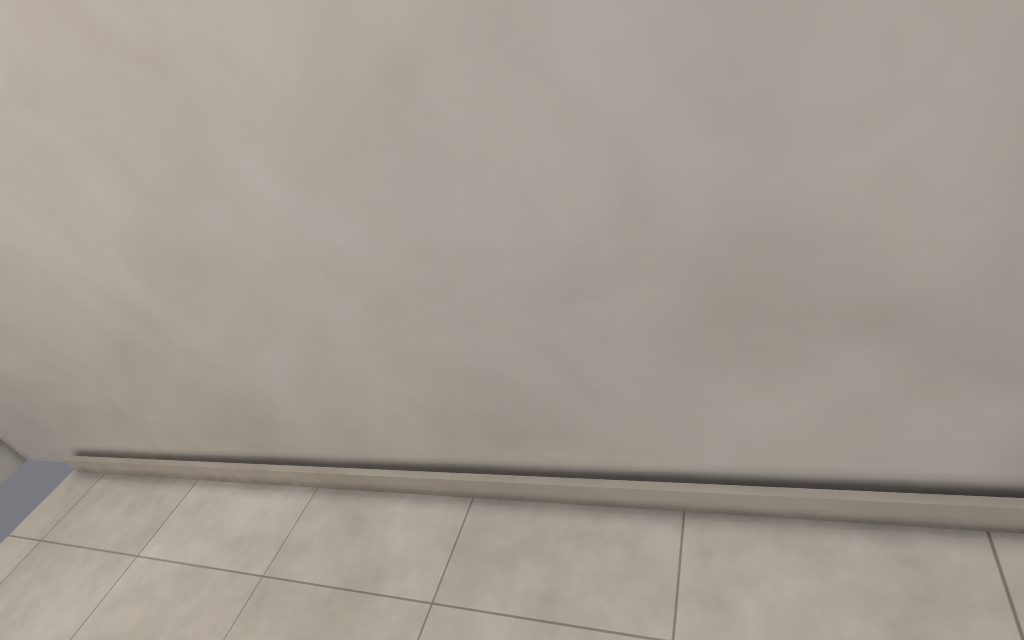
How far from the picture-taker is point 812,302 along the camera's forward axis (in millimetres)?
843

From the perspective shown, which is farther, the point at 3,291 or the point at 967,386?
the point at 3,291

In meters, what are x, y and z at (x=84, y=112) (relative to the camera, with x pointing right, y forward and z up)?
(-0.746, 1.015, 0.362)

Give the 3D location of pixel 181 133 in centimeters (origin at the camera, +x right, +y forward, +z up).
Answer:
(-55.8, 98.2, 31.5)

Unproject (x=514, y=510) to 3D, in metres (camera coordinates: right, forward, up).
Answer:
(0.006, 1.343, -0.440)

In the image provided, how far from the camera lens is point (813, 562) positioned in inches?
40.86

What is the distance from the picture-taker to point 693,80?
69.5cm

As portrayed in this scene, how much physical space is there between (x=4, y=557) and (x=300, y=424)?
124.5 cm

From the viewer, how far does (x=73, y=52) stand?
937mm

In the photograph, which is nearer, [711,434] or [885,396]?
[885,396]

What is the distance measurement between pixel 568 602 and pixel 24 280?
1.499 m

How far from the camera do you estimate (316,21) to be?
784 mm

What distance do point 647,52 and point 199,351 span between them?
1.240 meters

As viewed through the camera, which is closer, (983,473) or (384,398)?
(983,473)

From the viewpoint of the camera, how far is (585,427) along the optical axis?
1.178 m

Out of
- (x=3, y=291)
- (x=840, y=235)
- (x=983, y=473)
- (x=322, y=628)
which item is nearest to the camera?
(x=840, y=235)

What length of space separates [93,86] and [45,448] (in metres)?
1.826

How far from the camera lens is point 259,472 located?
5.494ft

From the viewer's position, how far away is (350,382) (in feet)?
4.319

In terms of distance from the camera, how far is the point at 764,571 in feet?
3.458

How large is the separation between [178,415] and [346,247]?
100.5 cm

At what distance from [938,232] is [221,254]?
3.909 ft

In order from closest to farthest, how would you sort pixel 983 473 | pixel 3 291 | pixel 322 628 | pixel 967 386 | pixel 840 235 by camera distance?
pixel 840 235, pixel 967 386, pixel 983 473, pixel 322 628, pixel 3 291
